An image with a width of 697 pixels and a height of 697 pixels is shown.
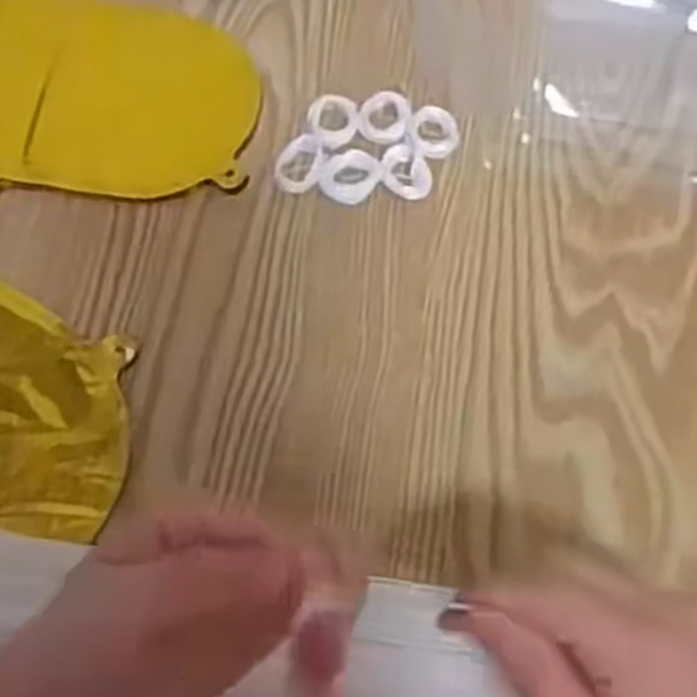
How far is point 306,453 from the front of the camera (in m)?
0.431

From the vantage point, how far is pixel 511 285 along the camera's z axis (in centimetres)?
46.3

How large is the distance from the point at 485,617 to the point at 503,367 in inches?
6.07

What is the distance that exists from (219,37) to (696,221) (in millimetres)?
252

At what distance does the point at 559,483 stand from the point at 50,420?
0.218m

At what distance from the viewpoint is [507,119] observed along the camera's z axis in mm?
501

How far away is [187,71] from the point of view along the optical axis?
0.512m

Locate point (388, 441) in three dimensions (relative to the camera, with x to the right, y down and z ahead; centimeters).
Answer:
(1.6, 4.0, 43.4)

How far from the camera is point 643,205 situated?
0.482m

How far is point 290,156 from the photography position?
48.4cm

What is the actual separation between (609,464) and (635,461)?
1.1 centimetres

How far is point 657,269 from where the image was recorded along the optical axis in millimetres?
468

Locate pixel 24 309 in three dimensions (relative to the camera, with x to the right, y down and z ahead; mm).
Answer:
(-147, -18, 451)

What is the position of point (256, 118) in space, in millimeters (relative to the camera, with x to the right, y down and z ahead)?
(-46, -114, 500)

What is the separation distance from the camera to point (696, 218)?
0.481m

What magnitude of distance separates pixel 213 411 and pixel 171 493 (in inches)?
1.60

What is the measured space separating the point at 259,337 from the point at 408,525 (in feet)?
0.352

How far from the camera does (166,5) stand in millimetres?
537
